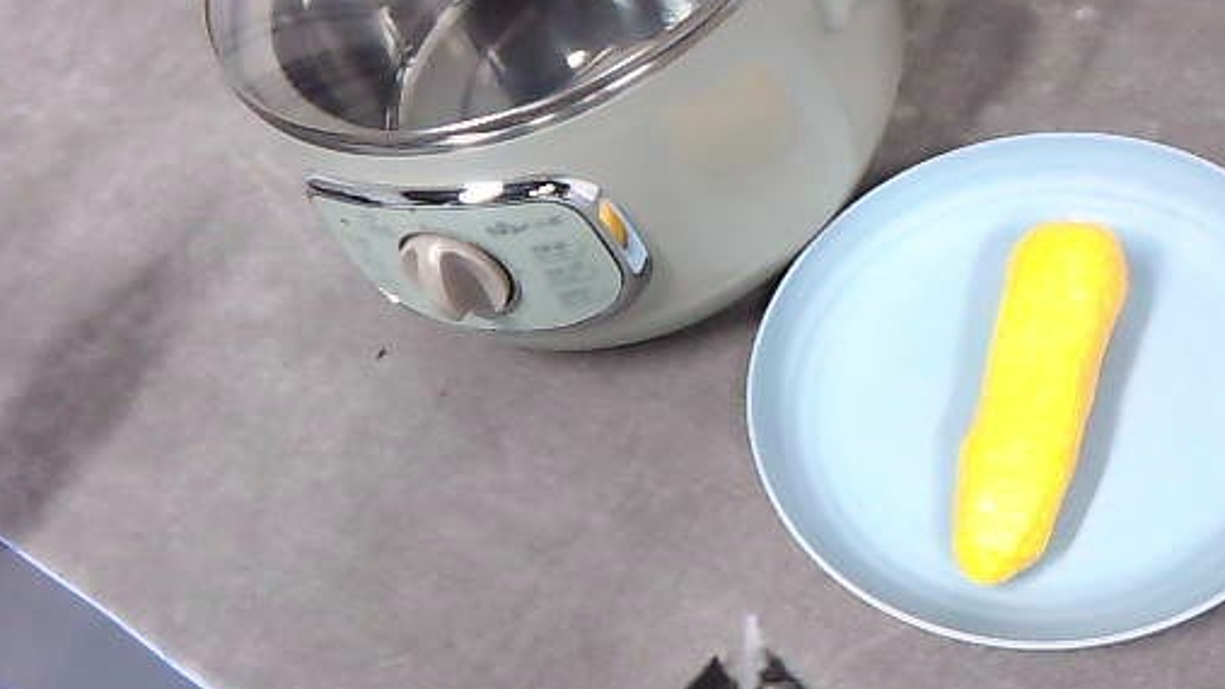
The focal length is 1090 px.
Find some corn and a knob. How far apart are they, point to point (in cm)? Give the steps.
Corn: at (1061, 293), depth ≈ 36.1 cm
Knob: at (462, 281), depth ≈ 35.4 cm
Offset in the image plane ≈ 19.7 cm
Depth offset = 36.1 - 35.4 = 0.7 cm
Total distance = √(offset in the image plane² + depth offset²) = √(19.7² + 0.7²) = 19.7 cm
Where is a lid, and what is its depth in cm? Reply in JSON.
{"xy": [375, 20], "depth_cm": 42.7}
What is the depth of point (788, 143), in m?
0.371
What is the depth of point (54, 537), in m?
0.487
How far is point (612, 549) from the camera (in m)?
0.409
